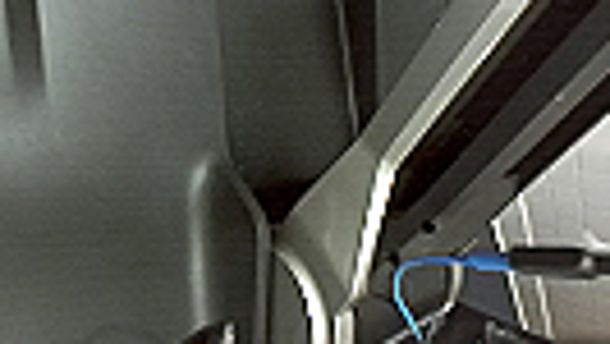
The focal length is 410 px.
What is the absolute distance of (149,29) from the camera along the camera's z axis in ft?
0.890

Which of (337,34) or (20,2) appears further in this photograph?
(337,34)

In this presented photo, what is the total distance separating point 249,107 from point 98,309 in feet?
0.670

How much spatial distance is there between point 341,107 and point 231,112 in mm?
141

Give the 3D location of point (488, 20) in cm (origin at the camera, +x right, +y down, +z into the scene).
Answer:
(8.7, -7.2, 20.2)

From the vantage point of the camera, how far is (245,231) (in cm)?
29.0

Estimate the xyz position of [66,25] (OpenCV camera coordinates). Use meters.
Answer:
(-0.141, -0.087, 0.236)

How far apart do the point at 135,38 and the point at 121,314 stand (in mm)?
183

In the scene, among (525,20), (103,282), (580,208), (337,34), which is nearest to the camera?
(525,20)

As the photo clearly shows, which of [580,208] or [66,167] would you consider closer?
[66,167]

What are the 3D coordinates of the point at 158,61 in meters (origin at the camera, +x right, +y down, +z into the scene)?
(-0.101, -0.075, 0.277)

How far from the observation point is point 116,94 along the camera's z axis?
25.9 cm

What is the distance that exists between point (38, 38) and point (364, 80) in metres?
0.319

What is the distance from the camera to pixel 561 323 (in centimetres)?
169.8

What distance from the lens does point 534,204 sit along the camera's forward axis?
4.306 ft

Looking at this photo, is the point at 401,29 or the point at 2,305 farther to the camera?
the point at 401,29

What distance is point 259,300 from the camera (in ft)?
0.961

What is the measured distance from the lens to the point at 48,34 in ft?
0.754

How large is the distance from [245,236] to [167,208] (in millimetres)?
58

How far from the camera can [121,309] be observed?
0.867 ft

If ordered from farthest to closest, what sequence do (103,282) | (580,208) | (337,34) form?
(580,208), (337,34), (103,282)

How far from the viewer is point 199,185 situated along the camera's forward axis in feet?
0.978

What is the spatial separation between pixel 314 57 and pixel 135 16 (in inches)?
7.96
